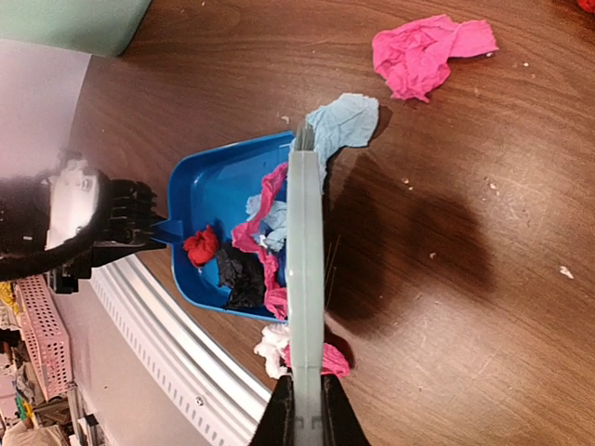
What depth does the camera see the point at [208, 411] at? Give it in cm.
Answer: 26.8 centimetres, roughly.
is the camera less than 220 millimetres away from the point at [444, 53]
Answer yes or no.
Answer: Yes.
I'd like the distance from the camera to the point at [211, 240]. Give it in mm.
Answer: Somewhere near 236 millimetres.
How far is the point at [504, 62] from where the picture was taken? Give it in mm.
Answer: 134 millimetres.
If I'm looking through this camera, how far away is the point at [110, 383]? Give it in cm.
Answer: Close to 41.1 centimetres.
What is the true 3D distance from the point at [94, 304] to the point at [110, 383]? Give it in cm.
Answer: About 13.9 centimetres.
